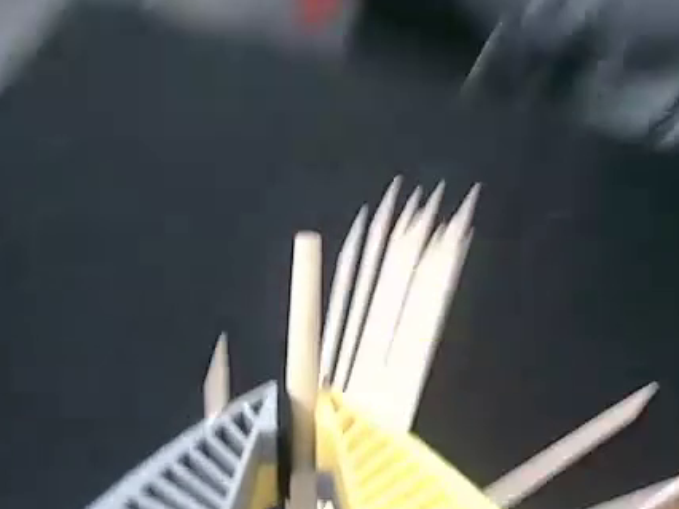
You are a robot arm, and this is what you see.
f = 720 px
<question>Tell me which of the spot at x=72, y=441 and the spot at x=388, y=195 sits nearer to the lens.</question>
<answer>the spot at x=72, y=441</answer>
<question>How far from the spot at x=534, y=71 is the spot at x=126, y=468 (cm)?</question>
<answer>around 36 centimeters</answer>
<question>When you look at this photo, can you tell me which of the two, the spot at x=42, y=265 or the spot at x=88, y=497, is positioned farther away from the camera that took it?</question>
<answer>the spot at x=42, y=265</answer>
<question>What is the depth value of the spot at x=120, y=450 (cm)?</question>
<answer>around 38 centimeters</answer>
